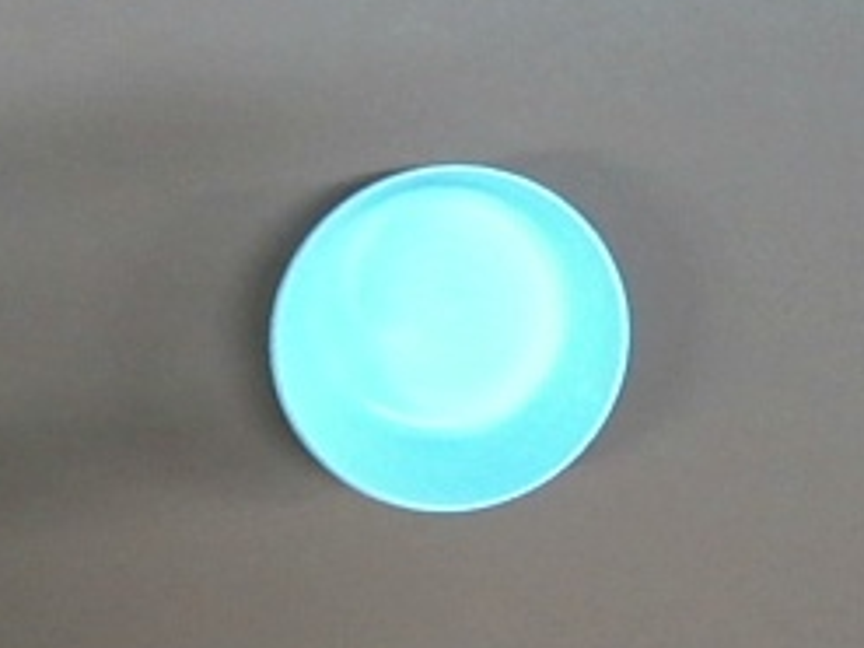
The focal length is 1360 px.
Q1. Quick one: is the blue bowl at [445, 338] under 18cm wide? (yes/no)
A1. yes

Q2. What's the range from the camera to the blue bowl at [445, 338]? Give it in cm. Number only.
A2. 50.2

